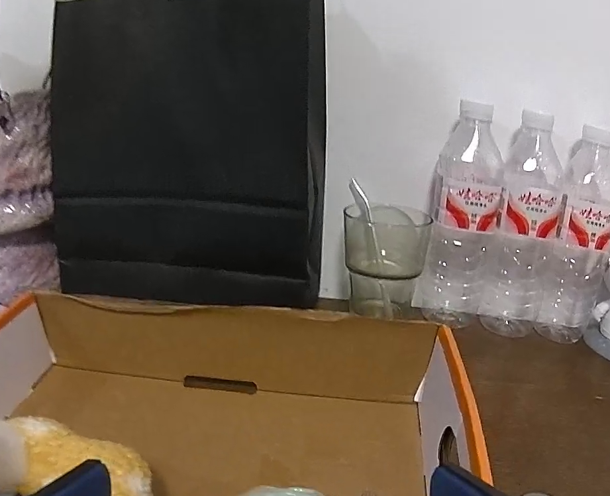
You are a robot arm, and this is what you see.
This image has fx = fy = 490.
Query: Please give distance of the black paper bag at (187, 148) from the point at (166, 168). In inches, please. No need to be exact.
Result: ~1 inch.
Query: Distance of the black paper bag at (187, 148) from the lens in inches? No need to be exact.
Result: ~16 inches.
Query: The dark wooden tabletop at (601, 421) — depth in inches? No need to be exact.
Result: ~14 inches.
